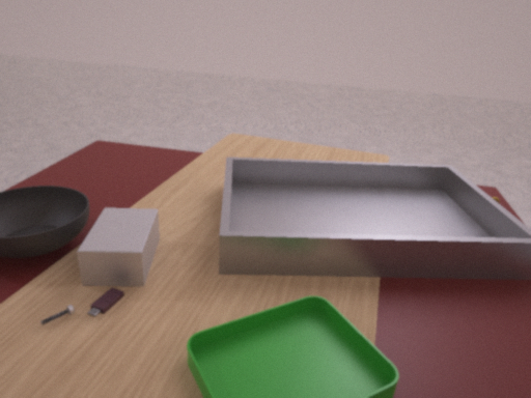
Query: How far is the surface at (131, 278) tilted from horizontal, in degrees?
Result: About 90°
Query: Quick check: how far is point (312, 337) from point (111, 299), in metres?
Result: About 0.17 meters
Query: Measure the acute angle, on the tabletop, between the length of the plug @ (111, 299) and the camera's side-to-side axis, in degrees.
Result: About 69°
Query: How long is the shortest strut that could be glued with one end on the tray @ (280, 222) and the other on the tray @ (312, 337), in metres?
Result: About 0.05 meters
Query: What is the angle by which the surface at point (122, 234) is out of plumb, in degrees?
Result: About 90°
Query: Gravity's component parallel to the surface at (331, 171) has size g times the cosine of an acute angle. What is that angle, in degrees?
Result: About 0°
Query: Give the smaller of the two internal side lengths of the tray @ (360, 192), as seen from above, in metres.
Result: About 0.20 meters
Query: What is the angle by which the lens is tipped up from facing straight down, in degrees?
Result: About 65°
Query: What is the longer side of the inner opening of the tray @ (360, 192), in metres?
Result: About 0.30 meters
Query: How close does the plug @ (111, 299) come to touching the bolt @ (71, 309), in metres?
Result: About 0.01 meters
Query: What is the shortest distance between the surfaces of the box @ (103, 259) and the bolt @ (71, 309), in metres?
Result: About 0.03 meters
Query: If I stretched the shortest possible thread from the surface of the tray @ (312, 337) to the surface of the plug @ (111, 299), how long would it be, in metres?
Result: About 0.09 meters
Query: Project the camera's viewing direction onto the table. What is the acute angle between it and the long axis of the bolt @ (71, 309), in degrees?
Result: About 41°
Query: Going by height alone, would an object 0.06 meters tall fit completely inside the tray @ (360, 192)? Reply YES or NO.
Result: NO
